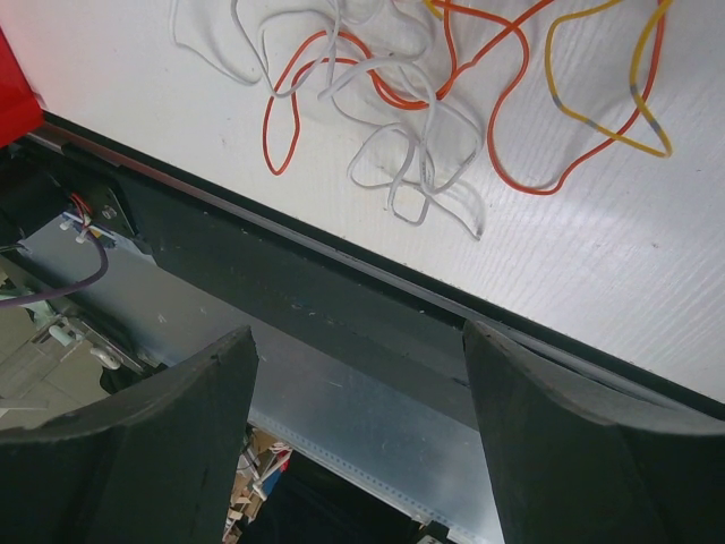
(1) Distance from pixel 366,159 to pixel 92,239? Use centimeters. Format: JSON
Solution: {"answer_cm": 42.1}
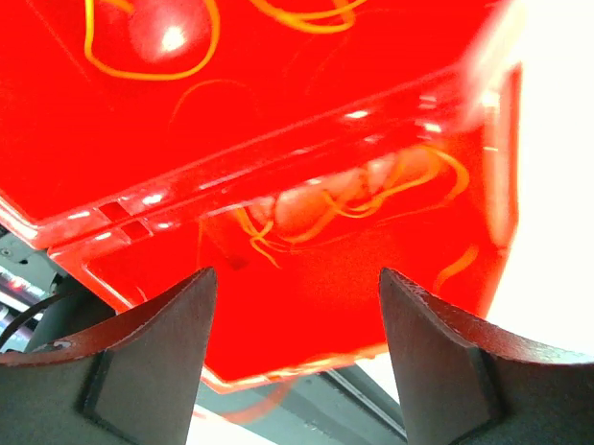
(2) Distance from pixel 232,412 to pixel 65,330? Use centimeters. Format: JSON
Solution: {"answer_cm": 26.0}
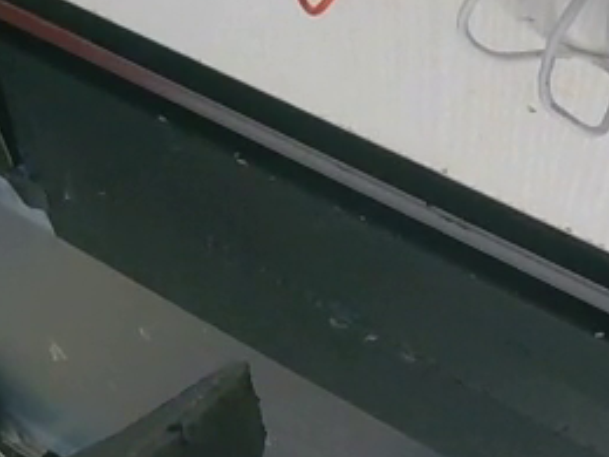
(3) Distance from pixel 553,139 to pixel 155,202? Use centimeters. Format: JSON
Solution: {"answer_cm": 21.1}
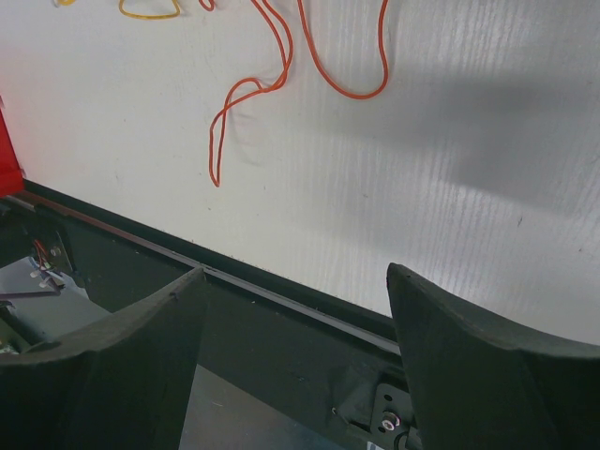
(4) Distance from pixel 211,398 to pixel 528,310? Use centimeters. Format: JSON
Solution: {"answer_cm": 37.0}
